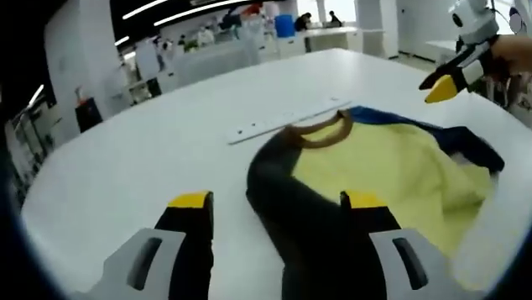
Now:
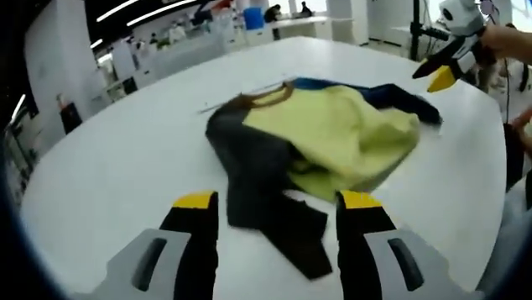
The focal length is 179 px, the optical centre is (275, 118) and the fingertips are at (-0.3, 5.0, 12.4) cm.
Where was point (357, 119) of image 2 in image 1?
[439, 178]
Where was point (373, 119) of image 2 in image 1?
[456, 179]
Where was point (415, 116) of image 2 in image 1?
[487, 170]
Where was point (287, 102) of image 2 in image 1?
[347, 142]
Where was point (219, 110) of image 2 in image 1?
[262, 150]
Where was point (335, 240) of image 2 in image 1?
out of view
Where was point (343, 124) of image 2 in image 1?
[422, 182]
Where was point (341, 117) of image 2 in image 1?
[419, 171]
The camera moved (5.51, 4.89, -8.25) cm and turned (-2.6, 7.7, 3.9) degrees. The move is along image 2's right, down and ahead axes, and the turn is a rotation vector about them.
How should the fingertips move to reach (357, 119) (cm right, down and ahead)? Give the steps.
Match in image 1: (439, 178)
Lens distortion: too large to triangulate
Depth by eye ~ 23.9 cm
Right of the camera ~ 11.7 cm
Down from the camera ~ 0.1 cm
From the fingertips = (right, down, depth) - fingertips = (11.7, 0.1, 23.9) - (-0.3, 5.0, 12.4) = (12.0, -4.9, 11.5) cm
Between the fingers? no
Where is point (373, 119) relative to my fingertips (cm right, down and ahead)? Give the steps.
Match in image 1: (456, 179)
Lens distortion: too large to triangulate
Depth by eye ~ 21.6 cm
Right of the camera ~ 13.3 cm
Down from the camera ~ 0.1 cm
From the fingertips = (right, down, depth) - fingertips = (13.3, 0.1, 21.6) - (-0.3, 5.0, 12.4) = (13.6, -4.9, 9.2) cm
Between the fingers? no
